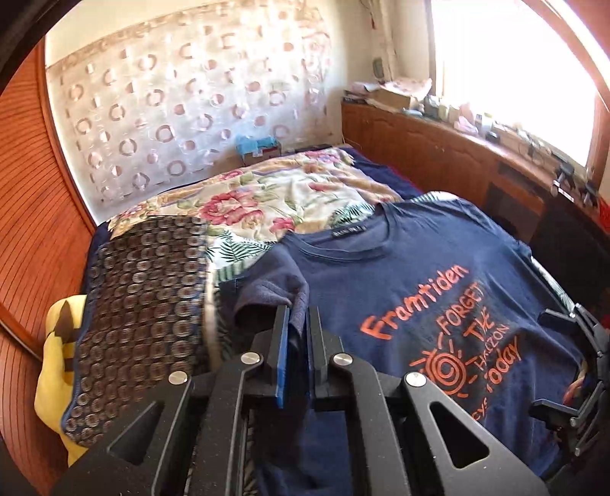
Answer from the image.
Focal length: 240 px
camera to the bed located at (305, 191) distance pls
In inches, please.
approximately 39.2 inches

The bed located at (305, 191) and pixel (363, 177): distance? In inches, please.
approximately 12.6 inches

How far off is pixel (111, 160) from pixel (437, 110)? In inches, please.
approximately 99.2 inches

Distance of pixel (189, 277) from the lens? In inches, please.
approximately 8.7 inches

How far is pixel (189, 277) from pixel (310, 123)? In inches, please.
approximately 78.9 inches

